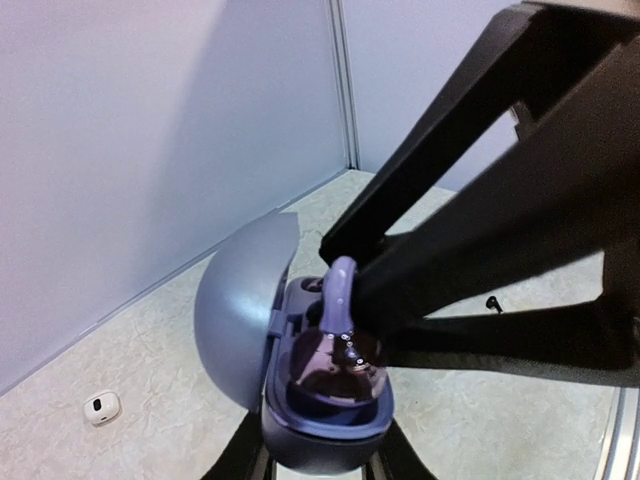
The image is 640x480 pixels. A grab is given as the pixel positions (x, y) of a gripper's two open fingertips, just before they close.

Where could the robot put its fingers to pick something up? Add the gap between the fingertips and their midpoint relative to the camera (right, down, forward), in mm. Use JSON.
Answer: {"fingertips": [[86, 428], [122, 391]], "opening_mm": 77, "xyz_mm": [-287, 235, 356]}

